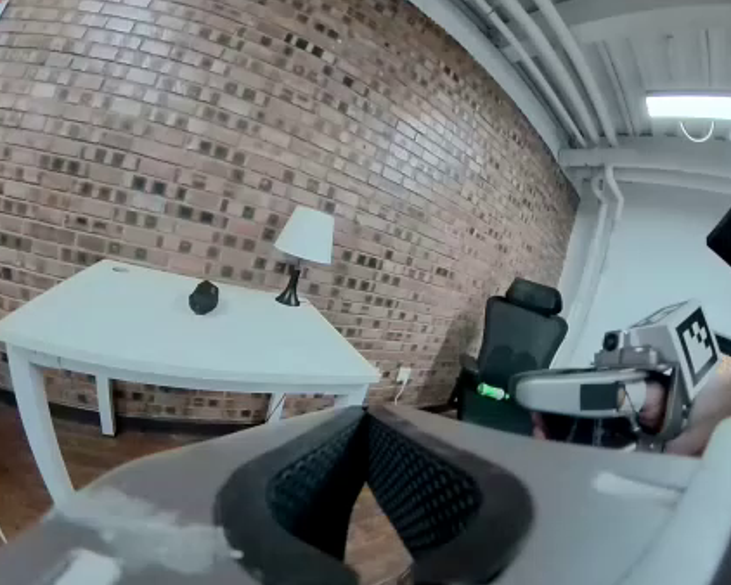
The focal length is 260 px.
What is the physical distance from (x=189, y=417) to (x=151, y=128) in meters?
1.180

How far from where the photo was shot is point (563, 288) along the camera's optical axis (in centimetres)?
241.9

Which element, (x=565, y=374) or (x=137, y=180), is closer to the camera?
(x=565, y=374)

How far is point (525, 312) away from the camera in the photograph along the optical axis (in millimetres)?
1403

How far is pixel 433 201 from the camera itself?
1315mm

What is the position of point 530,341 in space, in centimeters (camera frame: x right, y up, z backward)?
(95.6, -29.6, -137.5)

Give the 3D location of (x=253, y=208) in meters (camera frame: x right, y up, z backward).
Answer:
(-0.422, 0.315, -0.904)

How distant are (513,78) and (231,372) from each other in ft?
7.600

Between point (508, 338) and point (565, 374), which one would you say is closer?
point (565, 374)

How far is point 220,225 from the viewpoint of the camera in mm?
863

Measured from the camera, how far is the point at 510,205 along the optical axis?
167.0 cm

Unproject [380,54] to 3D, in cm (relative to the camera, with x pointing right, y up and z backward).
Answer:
(7.7, 109.8, -93.4)

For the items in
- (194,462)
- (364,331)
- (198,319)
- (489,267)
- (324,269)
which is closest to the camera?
(194,462)

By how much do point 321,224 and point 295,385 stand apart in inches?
21.53

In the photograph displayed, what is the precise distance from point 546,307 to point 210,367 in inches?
64.25

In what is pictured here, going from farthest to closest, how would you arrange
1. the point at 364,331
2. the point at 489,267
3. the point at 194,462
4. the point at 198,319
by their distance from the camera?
the point at 489,267
the point at 364,331
the point at 198,319
the point at 194,462

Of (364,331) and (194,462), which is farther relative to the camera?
(364,331)

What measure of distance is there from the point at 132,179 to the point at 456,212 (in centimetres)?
152.6

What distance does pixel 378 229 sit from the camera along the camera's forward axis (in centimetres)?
119.5

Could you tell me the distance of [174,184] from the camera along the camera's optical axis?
28.98 inches

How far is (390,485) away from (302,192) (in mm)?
1038

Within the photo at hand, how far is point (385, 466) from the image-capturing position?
9.6 cm

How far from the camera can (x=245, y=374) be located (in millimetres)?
471
